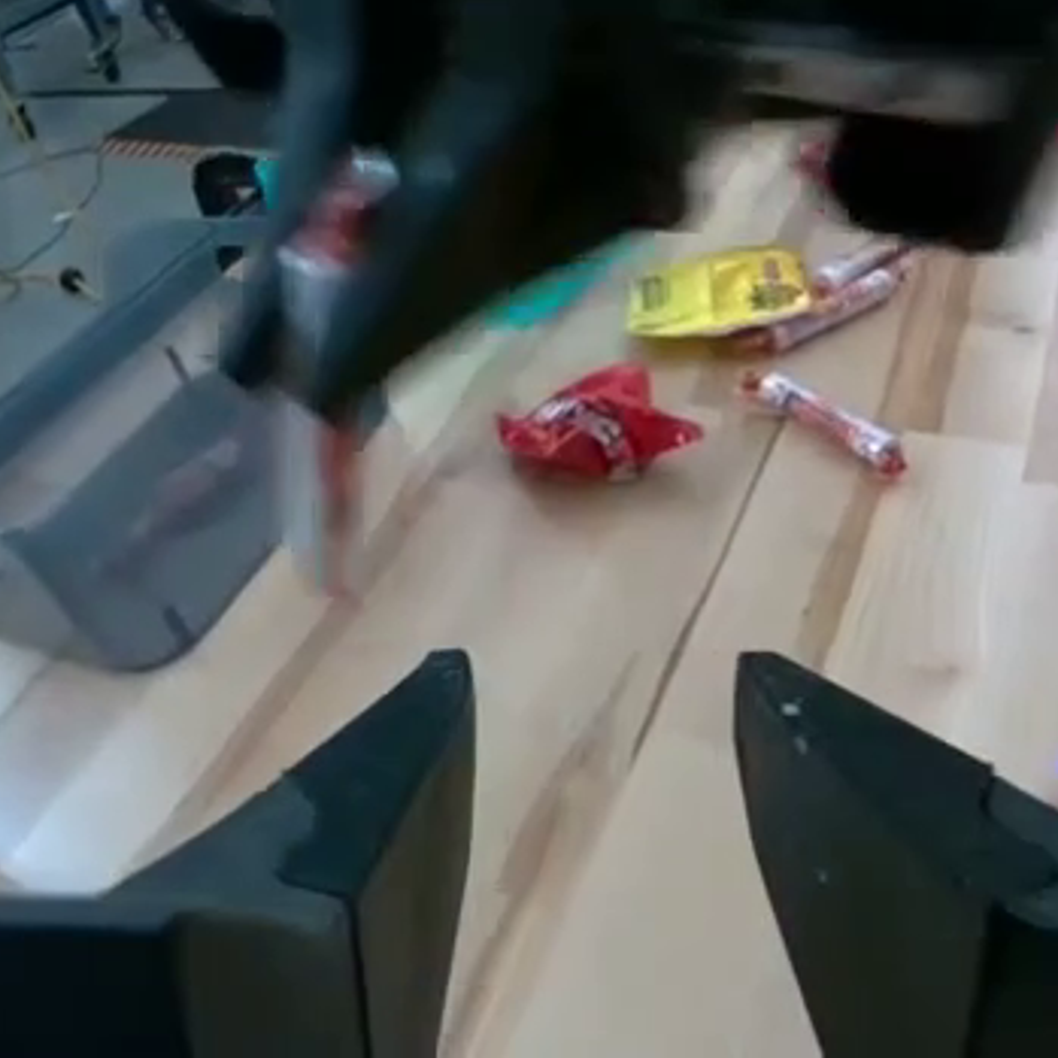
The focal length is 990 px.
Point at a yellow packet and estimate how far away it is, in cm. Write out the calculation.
Pixel: (735, 289)
Endpoints: (629, 315), (806, 274)
Size in the image = √((806 - 629)² + (315 - 274)²) = 182 px
Real size ≈ 8.1 cm
Distance from the camera = focal length × real size / size in the image = 990 × 8.1 / 182 = 44.1 cm
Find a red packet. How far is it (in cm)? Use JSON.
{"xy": [592, 435], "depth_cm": 37.1}
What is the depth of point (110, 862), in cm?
30.0
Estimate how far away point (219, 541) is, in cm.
36.4
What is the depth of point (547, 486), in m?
0.39
